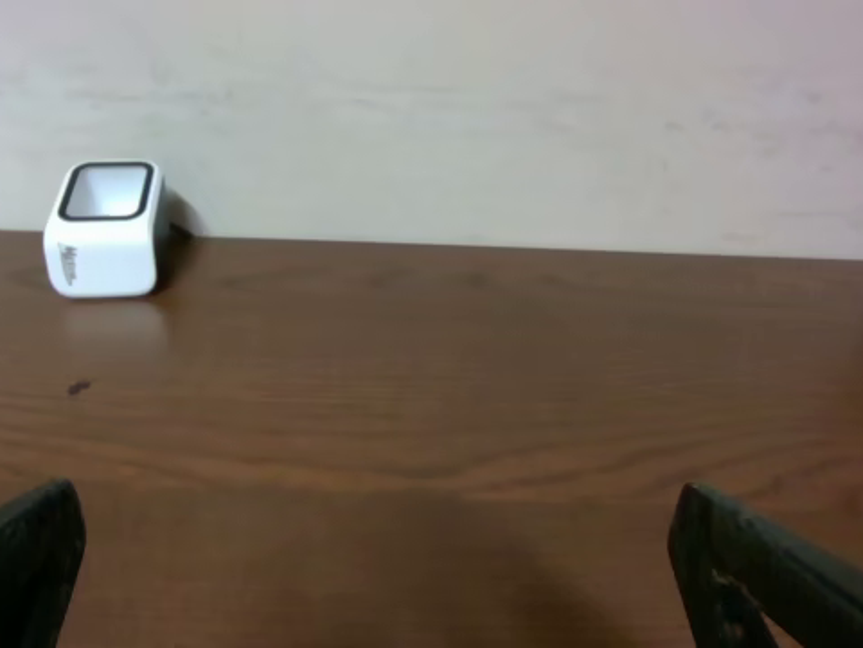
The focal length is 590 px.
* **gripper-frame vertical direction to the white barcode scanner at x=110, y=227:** down
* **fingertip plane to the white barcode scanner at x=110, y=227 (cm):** 39
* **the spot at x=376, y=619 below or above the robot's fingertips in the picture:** below
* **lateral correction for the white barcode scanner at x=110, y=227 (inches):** 8 left
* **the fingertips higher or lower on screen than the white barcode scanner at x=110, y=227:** lower
